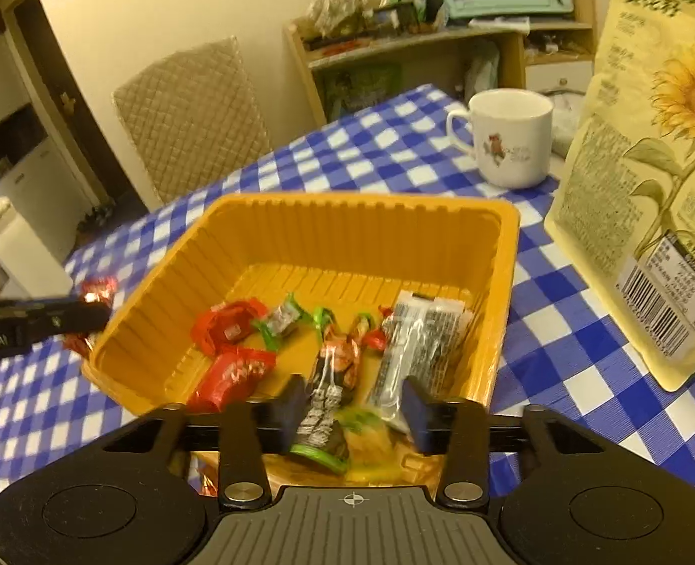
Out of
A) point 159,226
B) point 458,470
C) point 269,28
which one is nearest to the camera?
point 458,470

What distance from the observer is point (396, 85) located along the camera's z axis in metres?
1.188

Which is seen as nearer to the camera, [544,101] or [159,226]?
[544,101]

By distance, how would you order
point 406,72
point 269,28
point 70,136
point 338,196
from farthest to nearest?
point 70,136, point 406,72, point 269,28, point 338,196

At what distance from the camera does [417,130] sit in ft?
1.510

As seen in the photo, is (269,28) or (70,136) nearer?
(269,28)

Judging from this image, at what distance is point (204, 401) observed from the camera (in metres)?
0.224

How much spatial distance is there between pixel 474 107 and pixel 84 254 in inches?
24.13

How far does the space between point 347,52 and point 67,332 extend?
0.863 metres

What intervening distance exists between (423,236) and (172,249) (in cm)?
21.3

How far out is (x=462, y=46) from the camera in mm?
1075

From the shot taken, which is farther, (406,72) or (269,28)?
(406,72)

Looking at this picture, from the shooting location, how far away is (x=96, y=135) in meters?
2.370

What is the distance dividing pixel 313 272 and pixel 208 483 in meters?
0.197

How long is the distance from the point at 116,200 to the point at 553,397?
11.265 ft

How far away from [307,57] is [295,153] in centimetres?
41.4

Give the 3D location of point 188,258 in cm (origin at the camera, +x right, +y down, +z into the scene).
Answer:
(-14.1, -2.2, 31.0)

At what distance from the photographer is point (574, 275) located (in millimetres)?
255

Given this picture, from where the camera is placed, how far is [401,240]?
10.90 inches

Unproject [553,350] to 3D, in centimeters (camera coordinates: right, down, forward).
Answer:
(13.6, 4.4, 21.8)

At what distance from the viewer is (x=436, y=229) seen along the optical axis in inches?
10.21

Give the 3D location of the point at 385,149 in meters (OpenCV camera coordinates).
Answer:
(0.049, -0.171, 0.457)

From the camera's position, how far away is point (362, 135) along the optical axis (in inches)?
19.38
